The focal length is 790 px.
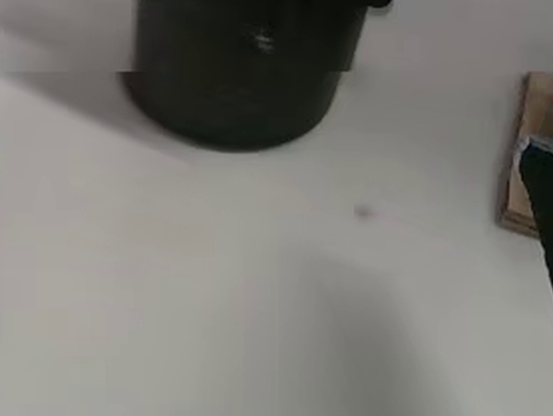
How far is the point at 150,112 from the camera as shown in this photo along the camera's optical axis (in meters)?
0.16

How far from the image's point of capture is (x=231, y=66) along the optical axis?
0.14m

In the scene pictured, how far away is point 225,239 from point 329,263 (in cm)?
1.9

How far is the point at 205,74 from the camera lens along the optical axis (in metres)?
0.14

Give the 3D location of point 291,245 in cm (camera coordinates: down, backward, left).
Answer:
(0.7, -14.3, -0.2)

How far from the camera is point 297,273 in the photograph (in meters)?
0.14

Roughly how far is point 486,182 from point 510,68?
0.04 meters

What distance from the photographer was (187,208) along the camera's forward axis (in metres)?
0.14

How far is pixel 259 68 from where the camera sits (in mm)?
137

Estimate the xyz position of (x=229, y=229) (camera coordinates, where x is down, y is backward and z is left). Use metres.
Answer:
(0.004, -0.143, 0.009)

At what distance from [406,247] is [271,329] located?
32 millimetres

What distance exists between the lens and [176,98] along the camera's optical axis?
0.486 feet

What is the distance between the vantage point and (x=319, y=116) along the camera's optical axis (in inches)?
6.28

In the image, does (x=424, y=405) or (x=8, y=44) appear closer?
(x=424, y=405)

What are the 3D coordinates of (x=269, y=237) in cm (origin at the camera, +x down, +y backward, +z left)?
(0.5, -14.3, 0.1)

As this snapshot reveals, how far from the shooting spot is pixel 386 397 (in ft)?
0.41

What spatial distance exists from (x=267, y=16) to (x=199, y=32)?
0.01m

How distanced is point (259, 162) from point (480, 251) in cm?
4.4

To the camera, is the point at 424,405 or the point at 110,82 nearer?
the point at 424,405
